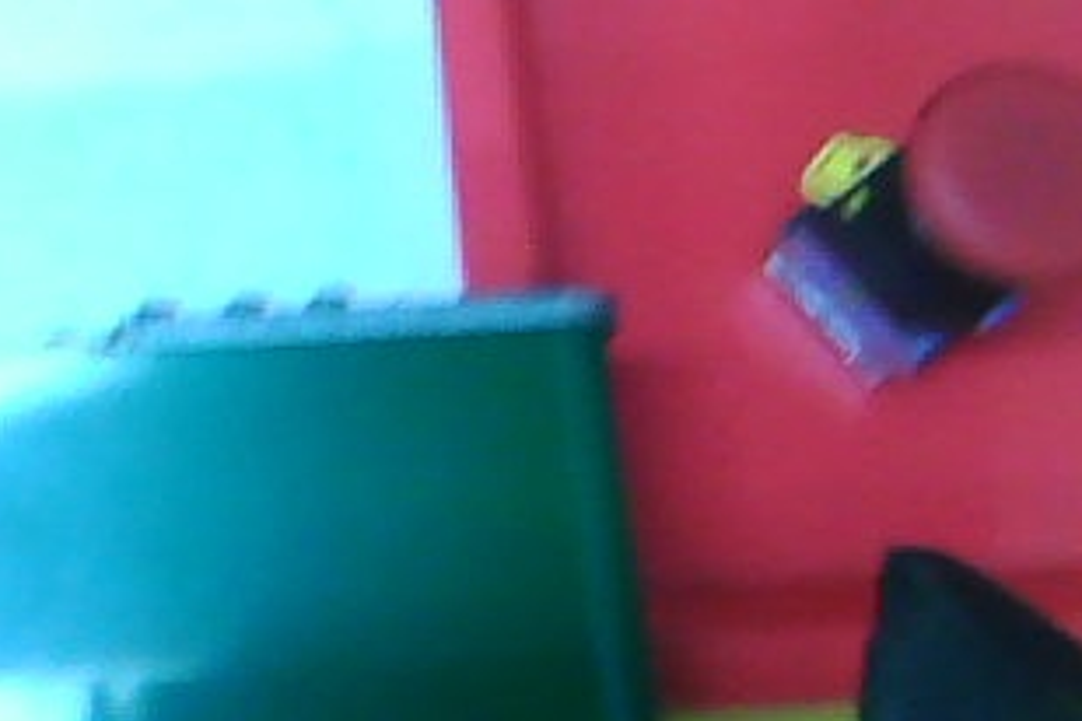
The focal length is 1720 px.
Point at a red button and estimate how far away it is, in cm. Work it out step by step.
Position in the image: (1027, 169)
Edge pixels: (1027, 64), (1027, 285)
Span in the image = 285 - 64 = 221 px
Physical span ~ 3.5 cm
Distance = focal length * physical span / span in the image = 1720 * 3.5 / 221 = 27.2 cm
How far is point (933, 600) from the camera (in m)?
0.105
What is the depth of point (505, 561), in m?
0.260
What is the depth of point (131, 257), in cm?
34.4
